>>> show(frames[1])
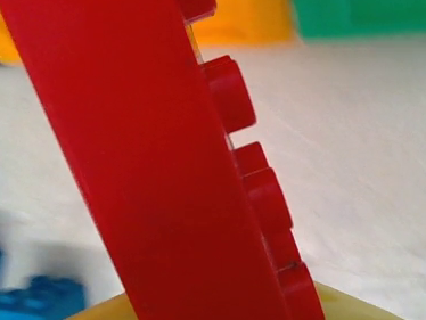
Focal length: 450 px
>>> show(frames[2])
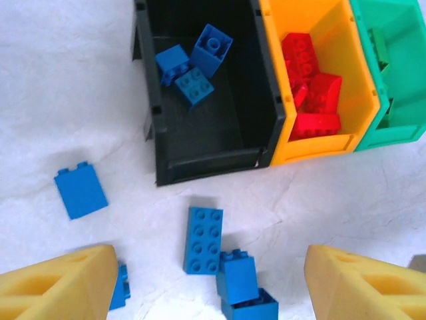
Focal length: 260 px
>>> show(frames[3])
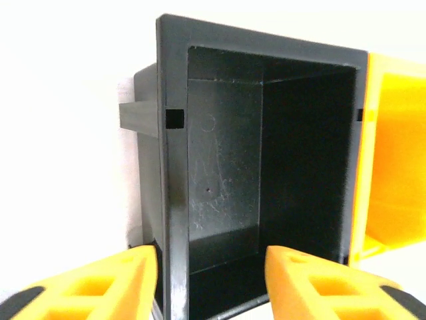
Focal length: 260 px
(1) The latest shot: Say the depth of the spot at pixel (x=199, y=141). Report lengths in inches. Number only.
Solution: 7.3
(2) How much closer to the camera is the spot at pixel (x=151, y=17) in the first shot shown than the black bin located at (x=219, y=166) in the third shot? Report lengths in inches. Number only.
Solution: 5.7
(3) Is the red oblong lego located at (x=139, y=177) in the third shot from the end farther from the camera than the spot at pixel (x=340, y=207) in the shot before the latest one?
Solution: No
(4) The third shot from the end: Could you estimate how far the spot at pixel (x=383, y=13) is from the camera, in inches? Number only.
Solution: 4.8
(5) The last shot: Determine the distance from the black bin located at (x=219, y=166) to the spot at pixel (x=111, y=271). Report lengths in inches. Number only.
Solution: 5.3
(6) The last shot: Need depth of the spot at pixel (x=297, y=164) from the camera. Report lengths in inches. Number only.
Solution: 7.2
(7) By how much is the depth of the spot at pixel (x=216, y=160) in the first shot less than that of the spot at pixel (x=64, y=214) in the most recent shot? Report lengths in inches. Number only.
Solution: 3.7
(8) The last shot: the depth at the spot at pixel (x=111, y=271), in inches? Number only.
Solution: 2.8
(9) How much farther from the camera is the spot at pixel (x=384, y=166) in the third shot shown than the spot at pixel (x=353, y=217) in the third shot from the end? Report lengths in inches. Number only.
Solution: 2.8
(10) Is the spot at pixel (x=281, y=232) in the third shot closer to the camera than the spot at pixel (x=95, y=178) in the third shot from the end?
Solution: No
